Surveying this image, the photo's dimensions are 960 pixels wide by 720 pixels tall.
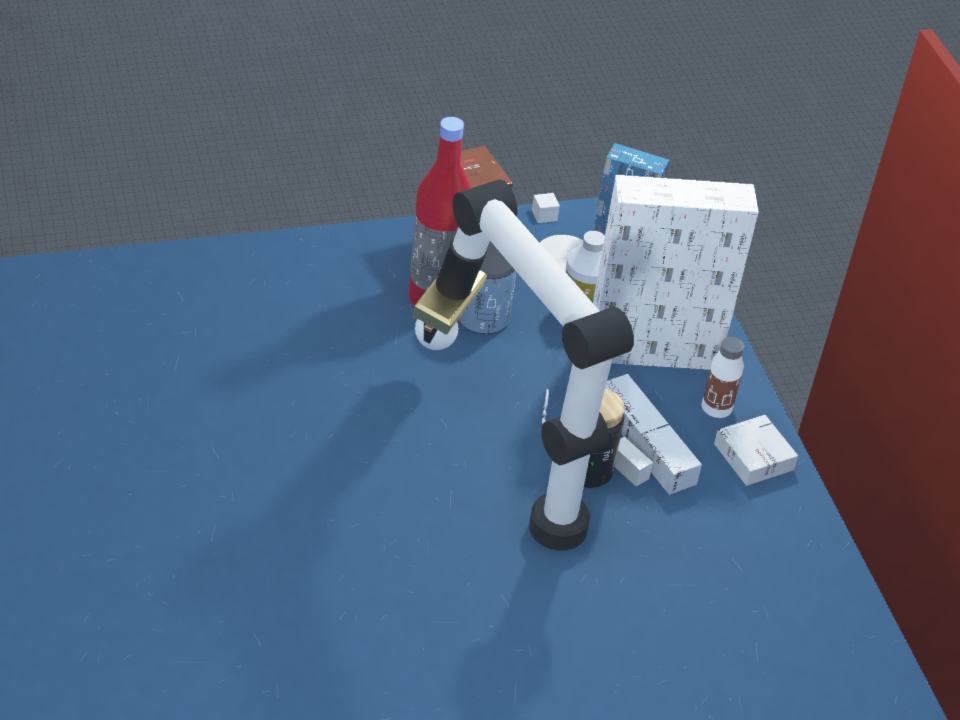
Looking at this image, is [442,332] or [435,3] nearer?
[442,332]

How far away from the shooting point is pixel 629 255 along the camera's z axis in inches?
94.96

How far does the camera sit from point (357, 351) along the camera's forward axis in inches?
99.24

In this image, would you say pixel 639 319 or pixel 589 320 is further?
pixel 639 319

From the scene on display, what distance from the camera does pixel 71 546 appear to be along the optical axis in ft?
7.33

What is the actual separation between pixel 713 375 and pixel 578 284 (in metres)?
0.23

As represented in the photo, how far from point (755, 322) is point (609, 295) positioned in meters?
1.56

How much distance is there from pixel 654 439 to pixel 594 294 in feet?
0.81

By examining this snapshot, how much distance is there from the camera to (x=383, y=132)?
14.195 feet

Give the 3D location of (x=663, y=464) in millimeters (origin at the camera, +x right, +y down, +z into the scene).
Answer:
(235, 134, 2372)

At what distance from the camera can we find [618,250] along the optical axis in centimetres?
240.6

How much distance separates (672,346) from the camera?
2.53m

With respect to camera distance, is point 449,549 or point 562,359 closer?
point 449,549

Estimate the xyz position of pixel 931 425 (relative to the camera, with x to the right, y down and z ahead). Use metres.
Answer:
(0.698, 0.101, 2.870)

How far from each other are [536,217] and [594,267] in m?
0.25

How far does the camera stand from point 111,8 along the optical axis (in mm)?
4587

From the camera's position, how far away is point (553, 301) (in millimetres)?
2120
